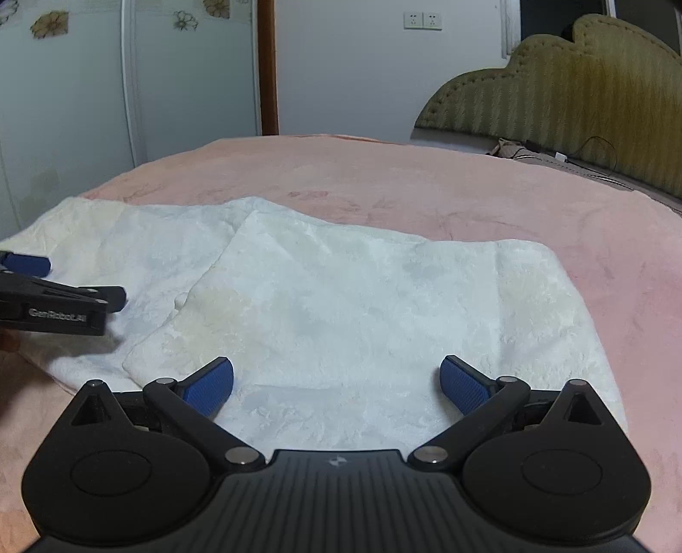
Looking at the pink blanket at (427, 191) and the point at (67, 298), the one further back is the pink blanket at (427, 191).
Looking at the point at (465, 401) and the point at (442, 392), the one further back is the point at (442, 392).
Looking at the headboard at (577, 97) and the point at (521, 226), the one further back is the headboard at (577, 97).
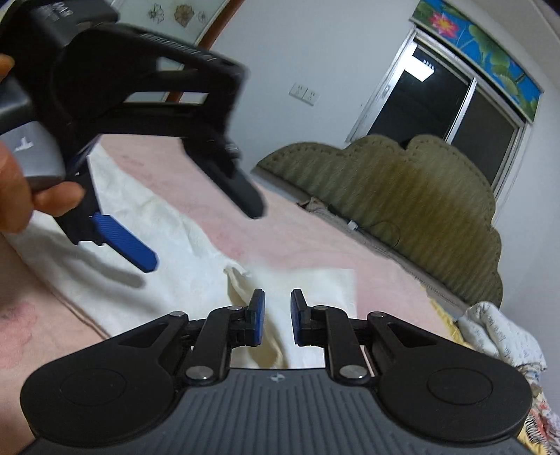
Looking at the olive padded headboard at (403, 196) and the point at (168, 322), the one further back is the olive padded headboard at (403, 196).
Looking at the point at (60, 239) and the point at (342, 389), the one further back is the point at (60, 239).
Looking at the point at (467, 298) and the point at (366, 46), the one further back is the point at (467, 298).
